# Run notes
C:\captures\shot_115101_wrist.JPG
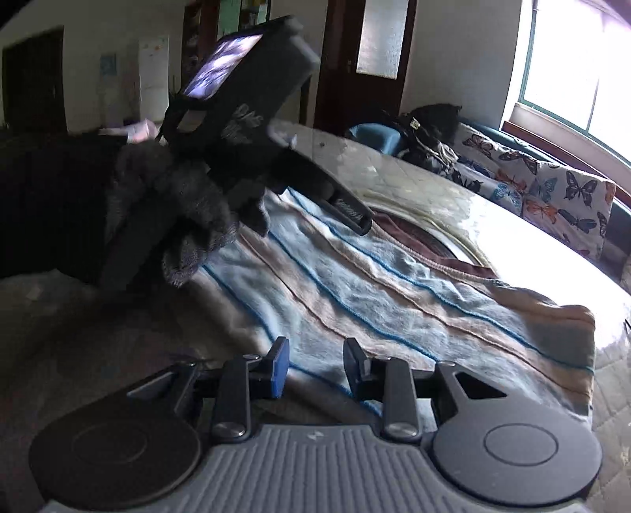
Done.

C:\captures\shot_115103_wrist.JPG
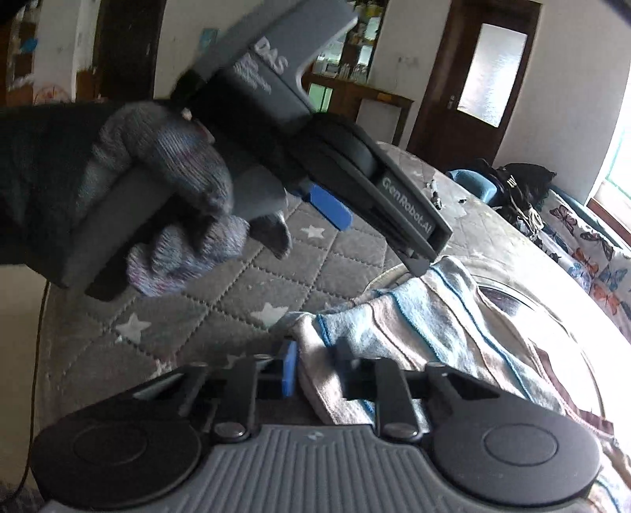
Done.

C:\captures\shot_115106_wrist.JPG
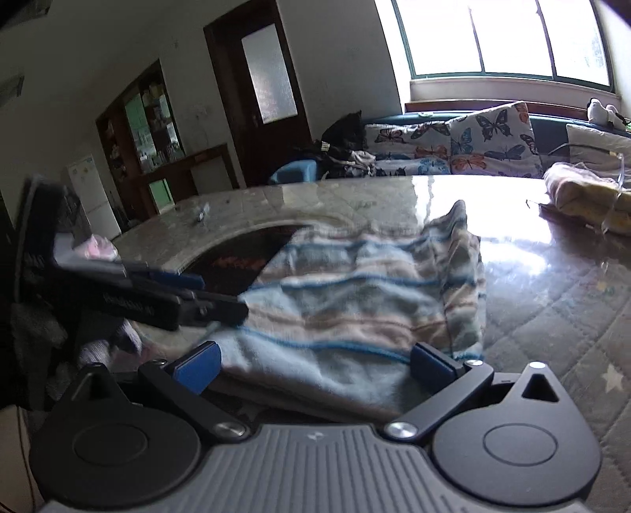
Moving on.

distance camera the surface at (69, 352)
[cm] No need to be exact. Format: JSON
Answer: {"value_cm": 15}
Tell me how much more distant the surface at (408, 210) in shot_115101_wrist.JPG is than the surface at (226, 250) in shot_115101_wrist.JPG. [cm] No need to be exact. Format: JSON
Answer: {"value_cm": 12}
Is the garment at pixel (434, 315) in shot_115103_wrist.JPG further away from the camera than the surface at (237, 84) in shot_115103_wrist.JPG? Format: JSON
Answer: {"value": true}
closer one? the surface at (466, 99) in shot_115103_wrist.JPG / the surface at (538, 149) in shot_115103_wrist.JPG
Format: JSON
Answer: {"value": "surface at (538, 149) in shot_115103_wrist.JPG"}
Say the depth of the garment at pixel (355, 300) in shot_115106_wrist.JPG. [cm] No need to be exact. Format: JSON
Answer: {"value_cm": 20}
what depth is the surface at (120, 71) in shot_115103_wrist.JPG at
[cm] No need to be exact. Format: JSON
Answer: {"value_cm": 285}
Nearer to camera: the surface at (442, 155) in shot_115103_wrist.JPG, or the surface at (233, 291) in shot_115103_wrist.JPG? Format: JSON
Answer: {"value": "surface at (233, 291) in shot_115103_wrist.JPG"}
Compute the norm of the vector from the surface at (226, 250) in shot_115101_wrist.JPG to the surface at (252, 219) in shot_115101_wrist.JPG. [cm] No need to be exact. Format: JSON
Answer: {"value_cm": 7}
